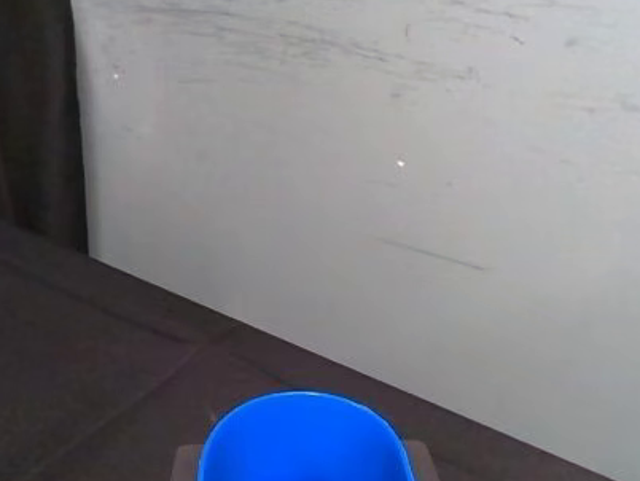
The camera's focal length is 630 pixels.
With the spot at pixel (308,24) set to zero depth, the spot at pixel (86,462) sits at -35.1 cm.
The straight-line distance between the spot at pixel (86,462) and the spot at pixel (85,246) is 63.5 cm.
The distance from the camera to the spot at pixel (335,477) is 18.2 cm.
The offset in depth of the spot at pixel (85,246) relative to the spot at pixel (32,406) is 55.3 cm.
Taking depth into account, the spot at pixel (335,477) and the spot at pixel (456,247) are 49.5 cm apart.
